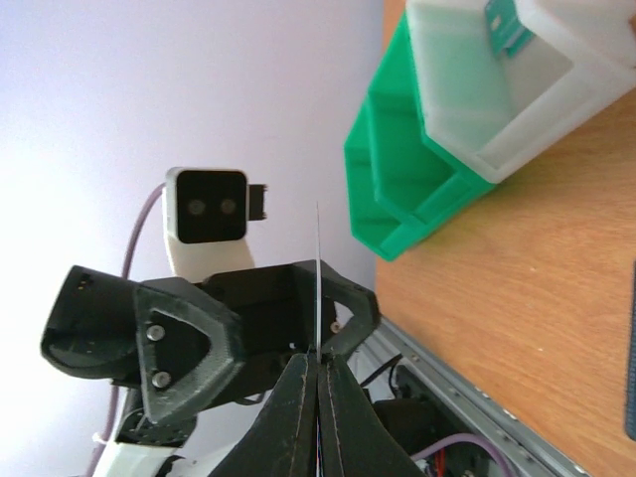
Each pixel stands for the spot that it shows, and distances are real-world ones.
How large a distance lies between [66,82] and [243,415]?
65.0cm

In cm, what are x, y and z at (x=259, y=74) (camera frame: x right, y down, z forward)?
(-9.6, -28.1, 67.7)

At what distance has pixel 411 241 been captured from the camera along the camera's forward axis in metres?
0.448

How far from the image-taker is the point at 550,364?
0.286 metres

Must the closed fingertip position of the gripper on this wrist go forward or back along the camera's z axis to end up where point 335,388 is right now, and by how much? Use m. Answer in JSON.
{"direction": "back", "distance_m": 0.022}

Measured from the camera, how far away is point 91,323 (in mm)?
244

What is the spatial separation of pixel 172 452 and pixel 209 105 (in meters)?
0.529

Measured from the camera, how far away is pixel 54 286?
0.643m

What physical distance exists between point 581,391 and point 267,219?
0.533m

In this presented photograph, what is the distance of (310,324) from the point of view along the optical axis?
0.219m

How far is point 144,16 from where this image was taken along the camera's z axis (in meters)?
0.633

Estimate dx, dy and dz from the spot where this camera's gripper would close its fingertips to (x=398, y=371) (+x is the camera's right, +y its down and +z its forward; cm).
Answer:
(11.4, 15.1, 43.7)

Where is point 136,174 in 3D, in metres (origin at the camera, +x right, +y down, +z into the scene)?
(-0.299, -0.103, 0.651)

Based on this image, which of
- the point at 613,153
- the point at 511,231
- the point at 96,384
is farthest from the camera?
the point at 96,384

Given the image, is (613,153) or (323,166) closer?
(613,153)

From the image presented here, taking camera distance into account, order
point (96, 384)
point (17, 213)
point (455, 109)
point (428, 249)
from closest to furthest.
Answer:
point (455, 109)
point (428, 249)
point (17, 213)
point (96, 384)

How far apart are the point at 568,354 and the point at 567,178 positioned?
12.3cm

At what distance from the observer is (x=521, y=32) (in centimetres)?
30.3

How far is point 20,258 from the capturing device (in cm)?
62.6

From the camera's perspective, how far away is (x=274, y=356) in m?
0.216

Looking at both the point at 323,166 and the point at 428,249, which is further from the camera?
the point at 323,166

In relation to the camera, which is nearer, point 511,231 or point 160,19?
point 511,231

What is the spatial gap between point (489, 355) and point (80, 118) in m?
0.670

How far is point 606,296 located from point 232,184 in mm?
241

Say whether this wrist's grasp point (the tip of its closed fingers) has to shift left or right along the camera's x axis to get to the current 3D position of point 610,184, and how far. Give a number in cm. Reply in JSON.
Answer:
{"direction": "right", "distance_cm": 18.2}

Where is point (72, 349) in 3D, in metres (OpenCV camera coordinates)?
(-0.152, 0.071, 0.241)

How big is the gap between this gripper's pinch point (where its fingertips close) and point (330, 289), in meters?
0.100
